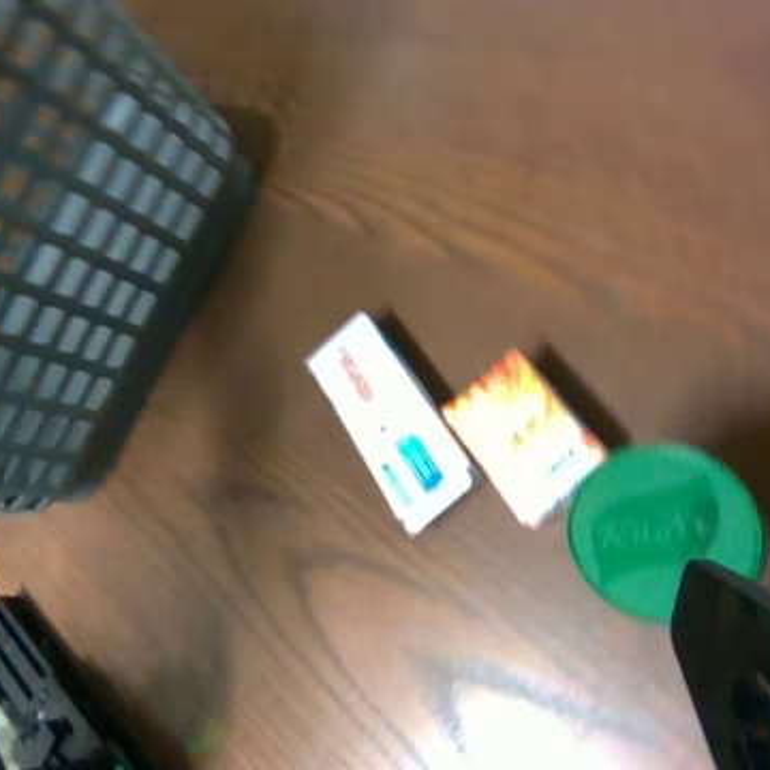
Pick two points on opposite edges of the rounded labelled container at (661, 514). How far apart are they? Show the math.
Actual size: about 6.4 cm
Edge pixels: (577, 566), (747, 490)
Apparent size = sqrt((747 - 577)^2 + (566 - 490)^2) = 186 px
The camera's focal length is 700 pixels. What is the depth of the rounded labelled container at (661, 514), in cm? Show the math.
Depth = focal length * actual size / apparent size = 700 * 6.4 / 186 = 24.1 cm
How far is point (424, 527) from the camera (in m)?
0.39
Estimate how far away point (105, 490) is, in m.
0.56
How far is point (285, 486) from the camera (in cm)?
45.7
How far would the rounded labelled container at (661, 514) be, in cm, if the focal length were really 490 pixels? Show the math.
Depth = focal length * actual size / apparent size = 490 * 6.4 / 186 = 16.9 cm
